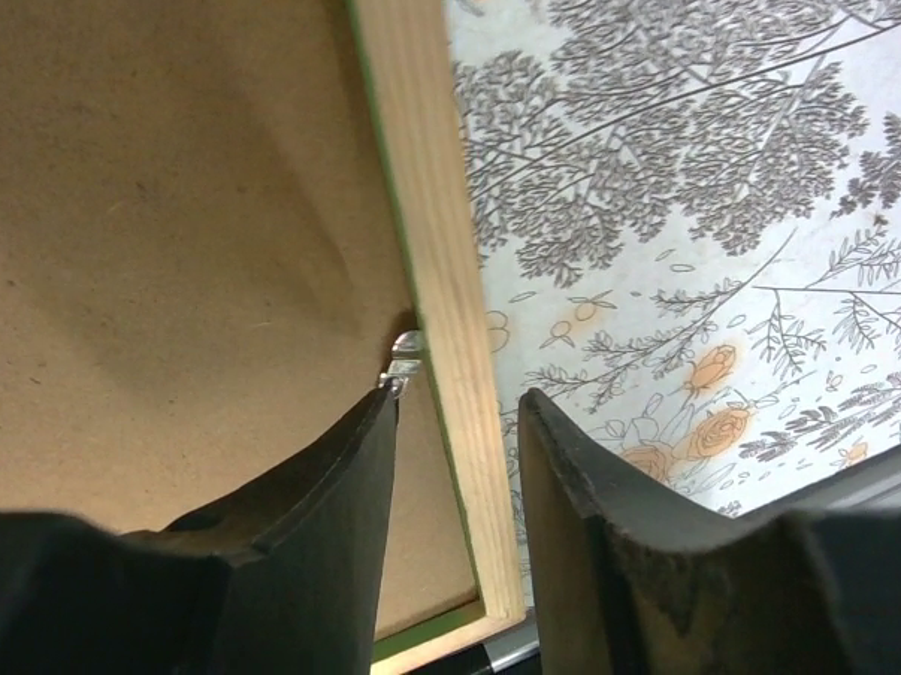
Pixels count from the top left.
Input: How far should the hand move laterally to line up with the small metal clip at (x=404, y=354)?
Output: left by 1.3 cm
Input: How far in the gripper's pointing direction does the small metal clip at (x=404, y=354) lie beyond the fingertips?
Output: 1.8 cm
